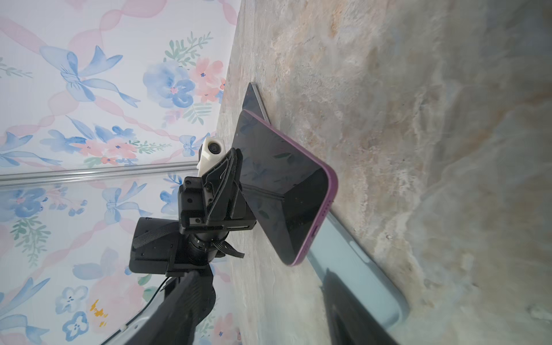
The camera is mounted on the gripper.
fingertip offset to the purple case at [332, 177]: Right 0.04 meters, up 0.04 meters and forward 0.03 meters
